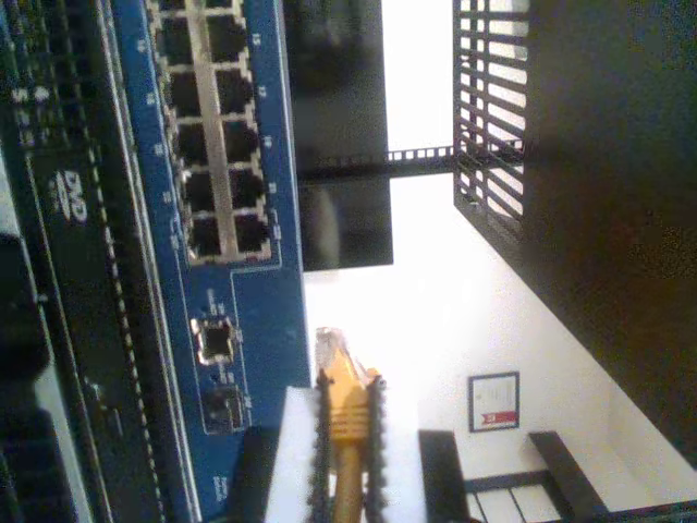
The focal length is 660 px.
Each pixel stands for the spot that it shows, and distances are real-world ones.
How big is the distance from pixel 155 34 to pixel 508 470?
4170 mm

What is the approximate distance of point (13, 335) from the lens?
0.638ft

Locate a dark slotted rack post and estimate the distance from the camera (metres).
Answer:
(496,121), 0.499 metres

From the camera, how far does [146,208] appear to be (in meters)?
0.20

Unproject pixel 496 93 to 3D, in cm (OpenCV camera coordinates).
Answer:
(10.5, -12.6, 50.4)

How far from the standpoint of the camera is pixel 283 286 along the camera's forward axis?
214 mm

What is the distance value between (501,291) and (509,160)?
3.36 m

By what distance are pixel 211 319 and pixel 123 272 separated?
33 millimetres

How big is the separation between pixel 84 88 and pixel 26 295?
6.1 centimetres

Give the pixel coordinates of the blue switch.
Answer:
[252,274]

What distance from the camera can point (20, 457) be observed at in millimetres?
204

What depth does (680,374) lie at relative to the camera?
11.30 inches

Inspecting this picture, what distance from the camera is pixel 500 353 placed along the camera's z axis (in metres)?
3.93

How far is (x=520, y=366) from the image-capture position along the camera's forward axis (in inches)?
156.46

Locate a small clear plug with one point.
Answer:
[332,351]

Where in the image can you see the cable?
(349, 437)

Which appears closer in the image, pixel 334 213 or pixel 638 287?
pixel 638 287

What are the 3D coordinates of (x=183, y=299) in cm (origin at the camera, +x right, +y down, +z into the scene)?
(-5.5, 1.3, 21.0)

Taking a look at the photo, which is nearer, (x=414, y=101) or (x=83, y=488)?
(x=83, y=488)

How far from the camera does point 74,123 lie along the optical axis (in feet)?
0.58

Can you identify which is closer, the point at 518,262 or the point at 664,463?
the point at 518,262
